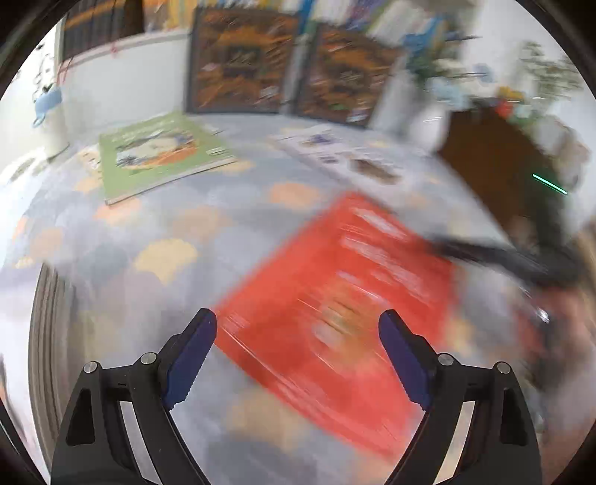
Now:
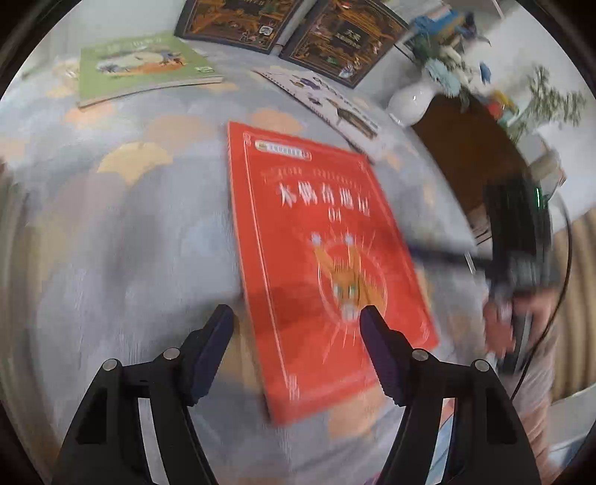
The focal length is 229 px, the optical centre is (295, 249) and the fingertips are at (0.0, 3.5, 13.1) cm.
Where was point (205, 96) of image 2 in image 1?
[221, 181]
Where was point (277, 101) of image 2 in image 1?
[290, 170]
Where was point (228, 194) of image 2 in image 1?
[250, 284]
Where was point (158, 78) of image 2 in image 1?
[175, 168]
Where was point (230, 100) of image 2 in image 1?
[244, 182]
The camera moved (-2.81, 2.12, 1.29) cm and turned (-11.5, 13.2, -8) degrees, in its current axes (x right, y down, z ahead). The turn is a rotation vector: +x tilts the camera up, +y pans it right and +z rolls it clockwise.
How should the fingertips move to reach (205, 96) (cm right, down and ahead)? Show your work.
In image 1: (221, 181)
Lens distortion: too large to triangulate
Depth by eye ≈ 18.1 cm
Right of the camera ≈ -9.2 cm
Down from the camera ≈ -15.4 cm
Offset = (right, down, depth) − fingertips = (-9.2, -15.4, 18.1) − (0.0, 3.5, 13.1) = (-9.2, -18.9, 5.0) cm
Would the fingertips close on that exact spot? no
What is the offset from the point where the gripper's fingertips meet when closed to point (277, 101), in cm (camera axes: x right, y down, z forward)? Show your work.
In image 1: (290, 170)
Lens distortion: too large to triangulate
Depth by eye ≈ 23.8 cm
Right of the camera ≈ -2.2 cm
Down from the camera ≈ -18.1 cm
Offset = (right, down, depth) − fingertips = (-2.2, -18.1, 23.8) − (0.0, 3.5, 13.1) = (-2.2, -21.6, 10.7) cm
Would the fingertips close on that exact spot? no
